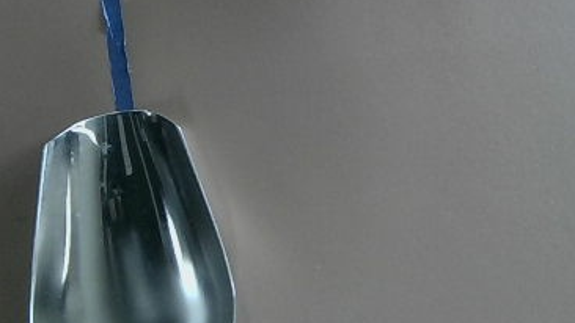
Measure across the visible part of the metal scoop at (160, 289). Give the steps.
True size ≈ 9.6 cm
Endpoints: (32, 289), (233, 289)
Apparent size = 233 - 32 = 201 px
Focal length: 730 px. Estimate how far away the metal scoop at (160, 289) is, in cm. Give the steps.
Depth = focal length · true size / apparent size = 730 · 9.6 / 201 = 34.9 cm
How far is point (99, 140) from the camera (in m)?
0.370
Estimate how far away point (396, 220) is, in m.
0.379
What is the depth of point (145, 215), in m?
0.360
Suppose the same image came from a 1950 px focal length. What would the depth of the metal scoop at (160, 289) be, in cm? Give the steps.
Depth = focal length · true size / apparent size = 1950 · 9.6 / 201 = 93.1 cm
